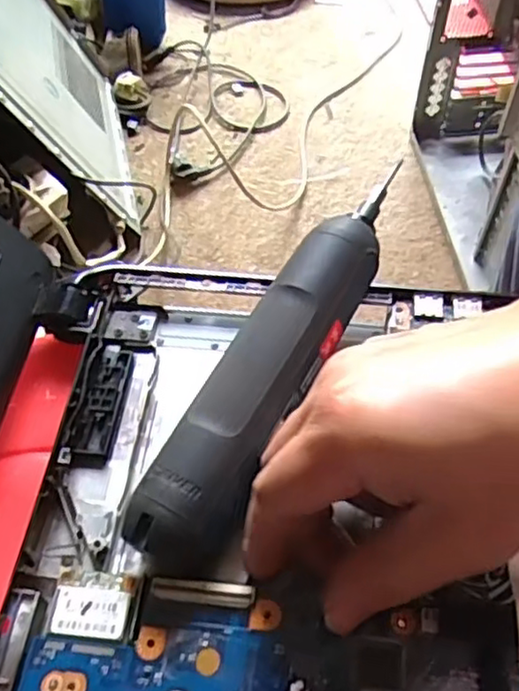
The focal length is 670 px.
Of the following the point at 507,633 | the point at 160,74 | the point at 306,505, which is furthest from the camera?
the point at 160,74

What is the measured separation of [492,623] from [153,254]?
2.378 ft

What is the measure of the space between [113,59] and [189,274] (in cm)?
73.5

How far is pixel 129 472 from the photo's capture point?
0.282m

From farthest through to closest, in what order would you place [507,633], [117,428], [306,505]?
1. [117,428]
2. [507,633]
3. [306,505]

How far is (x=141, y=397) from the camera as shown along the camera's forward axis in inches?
11.89

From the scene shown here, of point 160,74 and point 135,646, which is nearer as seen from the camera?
point 135,646

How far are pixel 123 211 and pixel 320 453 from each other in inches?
28.19

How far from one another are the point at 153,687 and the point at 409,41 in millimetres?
1022

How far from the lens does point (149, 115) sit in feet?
3.201

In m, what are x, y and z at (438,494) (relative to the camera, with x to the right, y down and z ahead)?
(0.051, 0.043, 0.195)

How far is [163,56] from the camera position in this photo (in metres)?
1.000

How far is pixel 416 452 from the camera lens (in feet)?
0.627

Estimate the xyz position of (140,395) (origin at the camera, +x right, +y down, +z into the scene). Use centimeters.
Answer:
(-5.4, 2.2, 30.4)

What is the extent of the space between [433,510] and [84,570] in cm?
13.4

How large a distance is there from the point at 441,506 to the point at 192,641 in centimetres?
10.4

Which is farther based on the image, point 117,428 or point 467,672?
point 117,428

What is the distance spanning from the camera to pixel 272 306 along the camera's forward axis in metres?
0.277

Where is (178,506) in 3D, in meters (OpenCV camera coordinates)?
(-0.028, 0.056, 0.238)

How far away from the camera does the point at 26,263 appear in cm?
31.0

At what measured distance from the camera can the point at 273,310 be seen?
0.276m

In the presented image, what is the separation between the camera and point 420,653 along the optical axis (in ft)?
0.776

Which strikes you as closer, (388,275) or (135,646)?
(135,646)
